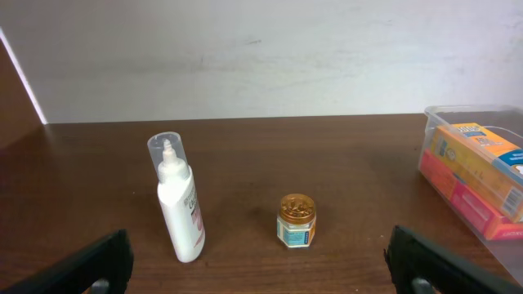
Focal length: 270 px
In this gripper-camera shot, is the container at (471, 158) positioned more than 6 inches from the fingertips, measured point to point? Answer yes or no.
Yes.

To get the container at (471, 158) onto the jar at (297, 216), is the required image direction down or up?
down

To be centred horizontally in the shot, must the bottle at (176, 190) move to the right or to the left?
right

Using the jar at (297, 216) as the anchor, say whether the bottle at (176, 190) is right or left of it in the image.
left

